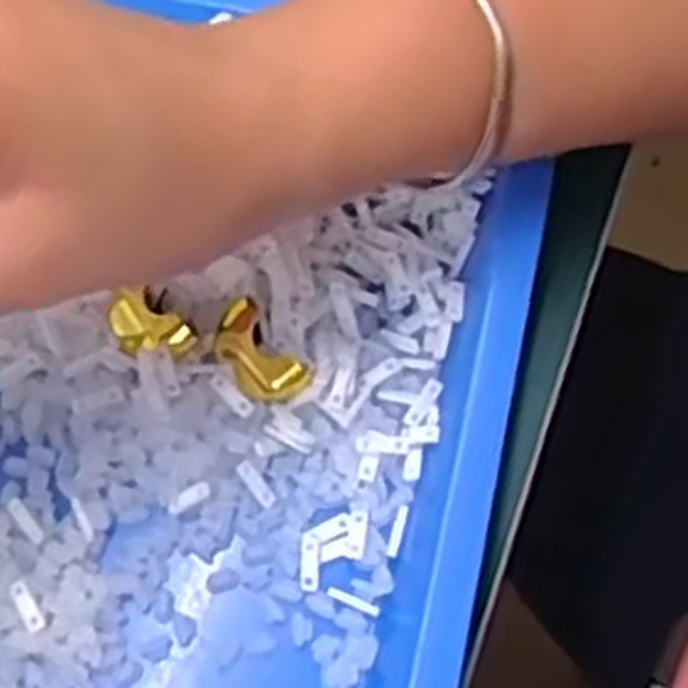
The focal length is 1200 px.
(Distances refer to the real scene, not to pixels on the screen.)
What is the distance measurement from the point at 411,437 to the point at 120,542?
3.31 inches

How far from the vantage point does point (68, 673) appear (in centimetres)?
30.6

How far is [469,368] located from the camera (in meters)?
0.331

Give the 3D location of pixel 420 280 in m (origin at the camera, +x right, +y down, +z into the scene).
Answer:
(0.022, -0.018, 0.344)

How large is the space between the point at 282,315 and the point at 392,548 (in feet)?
0.232

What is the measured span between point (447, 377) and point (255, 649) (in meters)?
0.090

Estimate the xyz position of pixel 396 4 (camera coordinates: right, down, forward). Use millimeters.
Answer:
(12, -79, 280)

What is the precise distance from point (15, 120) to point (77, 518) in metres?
0.133

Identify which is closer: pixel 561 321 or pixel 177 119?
pixel 177 119

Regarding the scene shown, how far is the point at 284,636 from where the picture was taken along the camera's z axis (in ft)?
1.031

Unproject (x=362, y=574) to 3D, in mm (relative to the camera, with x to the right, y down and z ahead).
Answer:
(5, 61, 320)

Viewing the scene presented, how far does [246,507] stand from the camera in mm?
325

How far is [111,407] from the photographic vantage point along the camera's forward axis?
1.086 ft

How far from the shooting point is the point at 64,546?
0.316 m

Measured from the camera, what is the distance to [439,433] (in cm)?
32.5

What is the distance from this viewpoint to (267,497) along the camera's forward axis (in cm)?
32.6

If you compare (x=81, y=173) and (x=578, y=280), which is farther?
(x=578, y=280)

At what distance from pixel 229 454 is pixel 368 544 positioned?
0.044m

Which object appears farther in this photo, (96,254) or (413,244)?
(413,244)

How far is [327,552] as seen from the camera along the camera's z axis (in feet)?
1.055
